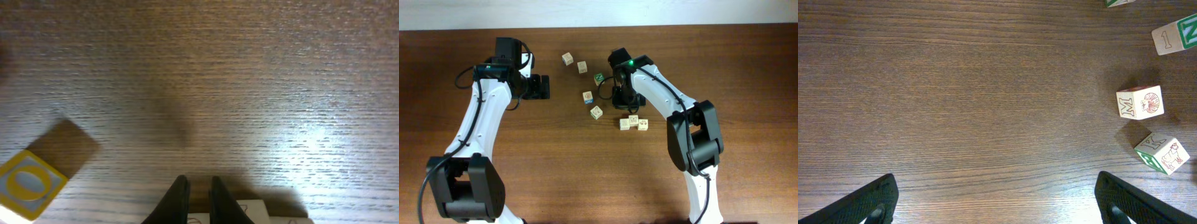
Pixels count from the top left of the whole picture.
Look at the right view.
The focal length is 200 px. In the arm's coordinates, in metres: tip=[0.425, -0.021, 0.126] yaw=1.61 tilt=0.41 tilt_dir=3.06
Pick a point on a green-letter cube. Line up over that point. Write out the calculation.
Green-letter cube: pixel (1175, 34)
Where the gripper would land: (990, 135)
Error right in the picture ~ 0.188 m
Error up in the picture ~ 0.110 m
Picture right, in the arm's axes = (cos(yaw), sin(yaw)) = (cos(1.61), sin(1.61)) = (-0.039, 0.999)
Picture up, in the arm's axes = (-sin(yaw), cos(yaw)) = (-0.999, -0.039)
Move = error right * picture right + error up * picture up = 0.188 * (-0.039, 0.999) + 0.110 * (-0.999, -0.039) = (-0.117, 0.184) m
Target = tip + move = (0.425, -0.021) + (-0.117, 0.184) = (0.308, 0.163) m
Length of the move = sqrt((-0.117)**2 + 0.184**2) = 0.218 m
Lined up before moving (within 0.02 m)? 0.218 >= 0.02, so no
